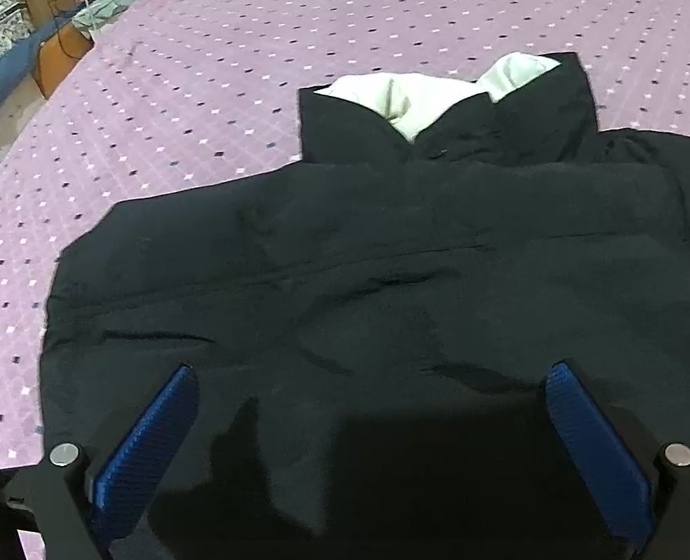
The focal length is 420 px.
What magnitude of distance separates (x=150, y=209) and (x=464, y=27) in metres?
0.448

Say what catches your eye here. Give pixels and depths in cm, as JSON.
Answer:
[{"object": "large black jacket", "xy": [439, 257], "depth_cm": 16.1}, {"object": "purple dotted bedsheet", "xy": [232, 50], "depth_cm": 51.7}]

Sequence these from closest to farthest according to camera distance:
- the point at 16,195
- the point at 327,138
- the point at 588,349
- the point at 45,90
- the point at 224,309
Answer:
the point at 588,349 < the point at 224,309 < the point at 327,138 < the point at 16,195 < the point at 45,90

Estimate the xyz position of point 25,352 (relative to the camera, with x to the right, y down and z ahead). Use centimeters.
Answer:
(-27.2, 6.6, 28.2)

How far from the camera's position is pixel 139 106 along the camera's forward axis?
476 millimetres

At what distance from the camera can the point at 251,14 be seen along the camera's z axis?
0.591 m

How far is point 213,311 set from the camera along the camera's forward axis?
180mm

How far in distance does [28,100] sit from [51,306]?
1.598m

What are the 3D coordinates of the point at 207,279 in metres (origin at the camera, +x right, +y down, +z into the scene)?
(-0.062, 0.000, 0.184)

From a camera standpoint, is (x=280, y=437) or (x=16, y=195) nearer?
(x=280, y=437)

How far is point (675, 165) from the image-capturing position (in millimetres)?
216

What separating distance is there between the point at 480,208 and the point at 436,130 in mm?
106

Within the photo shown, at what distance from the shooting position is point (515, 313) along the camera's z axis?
14.4 centimetres

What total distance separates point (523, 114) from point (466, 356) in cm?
16.2

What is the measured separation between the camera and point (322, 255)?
17.5 centimetres

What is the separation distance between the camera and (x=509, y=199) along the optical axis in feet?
0.525

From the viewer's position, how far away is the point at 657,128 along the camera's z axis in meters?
0.299

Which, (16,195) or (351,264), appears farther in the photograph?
(16,195)
